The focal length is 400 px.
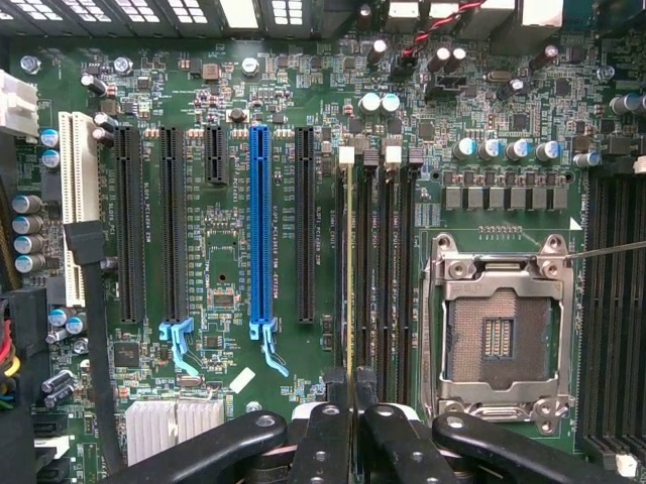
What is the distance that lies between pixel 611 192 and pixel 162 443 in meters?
0.250

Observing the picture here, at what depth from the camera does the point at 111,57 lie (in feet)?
0.605

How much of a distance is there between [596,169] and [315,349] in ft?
0.534

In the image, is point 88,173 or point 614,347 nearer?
point 88,173

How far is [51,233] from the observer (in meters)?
0.189

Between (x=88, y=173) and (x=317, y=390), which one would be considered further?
(x=317, y=390)

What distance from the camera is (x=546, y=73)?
0.192 metres

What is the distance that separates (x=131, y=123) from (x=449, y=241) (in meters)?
0.163

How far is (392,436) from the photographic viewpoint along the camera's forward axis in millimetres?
94

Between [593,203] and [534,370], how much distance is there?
8.9 cm

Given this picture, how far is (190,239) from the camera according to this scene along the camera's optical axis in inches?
7.56

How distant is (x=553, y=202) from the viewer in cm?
19.1

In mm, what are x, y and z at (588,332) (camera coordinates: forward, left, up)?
(200, -136, -43)

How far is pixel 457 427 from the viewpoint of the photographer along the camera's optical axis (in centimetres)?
9.8

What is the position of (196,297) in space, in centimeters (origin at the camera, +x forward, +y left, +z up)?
(19.4, 6.1, -2.5)

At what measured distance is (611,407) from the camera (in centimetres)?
20.1
